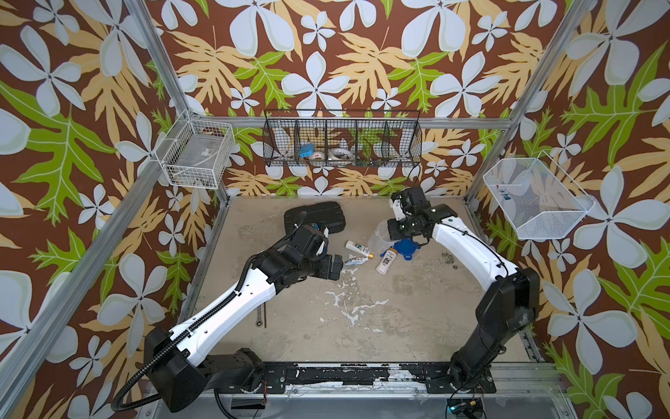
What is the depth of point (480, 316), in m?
0.515
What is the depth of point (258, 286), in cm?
48.3
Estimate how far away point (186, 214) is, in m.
0.963
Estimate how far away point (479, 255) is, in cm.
51.5
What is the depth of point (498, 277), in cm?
47.5
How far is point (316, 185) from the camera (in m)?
1.228
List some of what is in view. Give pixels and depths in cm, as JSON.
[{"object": "blue tape roll in basket", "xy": [306, 150], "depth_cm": 97.5}, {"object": "white wire basket", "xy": [197, 153], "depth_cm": 87.1}, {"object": "white mesh basket", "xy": [542, 202], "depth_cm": 82.4}, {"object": "black wire basket back", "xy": [374, 138], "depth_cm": 99.0}, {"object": "white tape roll in basket", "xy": [339, 152], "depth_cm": 100.3}]
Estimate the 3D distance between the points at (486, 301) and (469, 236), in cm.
13.7
